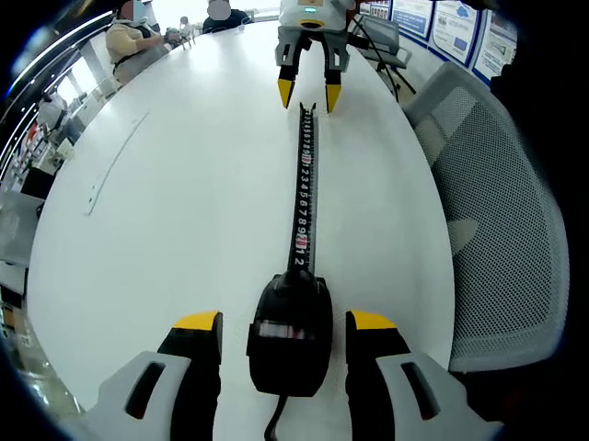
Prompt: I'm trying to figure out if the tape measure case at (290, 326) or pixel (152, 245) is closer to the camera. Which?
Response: That's the tape measure case at (290, 326).

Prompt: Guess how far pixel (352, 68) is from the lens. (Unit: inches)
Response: Around 15in.

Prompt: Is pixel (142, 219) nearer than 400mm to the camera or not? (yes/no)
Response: Yes.

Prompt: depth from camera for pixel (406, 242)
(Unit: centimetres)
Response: Estimated at 19cm.

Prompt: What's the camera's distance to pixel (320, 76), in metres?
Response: About 0.34m from the camera.

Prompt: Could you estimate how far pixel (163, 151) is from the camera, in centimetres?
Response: About 27cm from the camera.

